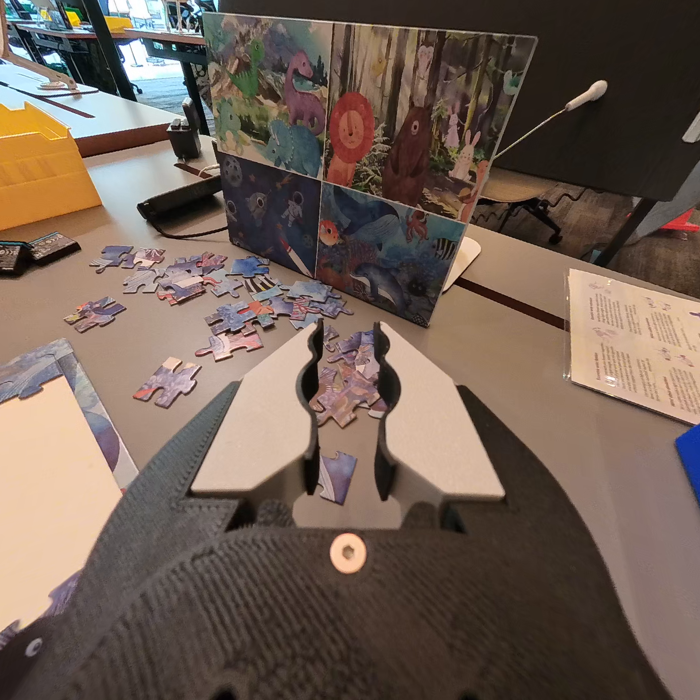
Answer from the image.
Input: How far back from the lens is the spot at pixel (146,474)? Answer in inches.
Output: 2.6
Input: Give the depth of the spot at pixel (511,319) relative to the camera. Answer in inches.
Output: 13.2
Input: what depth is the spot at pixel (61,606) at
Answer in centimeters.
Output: 16.0
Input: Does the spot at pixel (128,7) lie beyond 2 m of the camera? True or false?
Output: True
